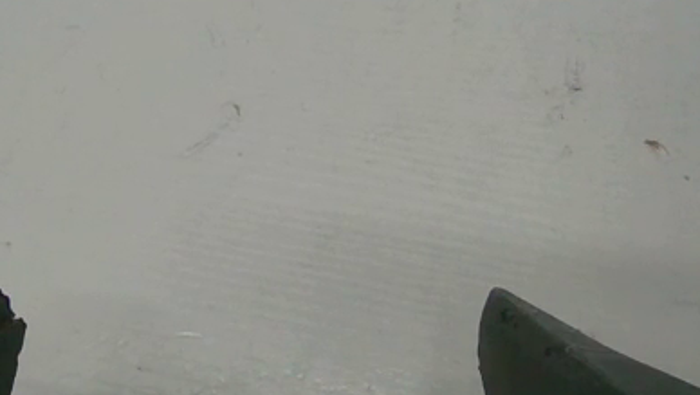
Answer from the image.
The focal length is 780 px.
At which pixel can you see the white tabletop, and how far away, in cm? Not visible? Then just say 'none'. (374, 42), 23.9 cm
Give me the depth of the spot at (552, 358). 11.6 cm
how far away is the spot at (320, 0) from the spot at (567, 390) 16.7 cm
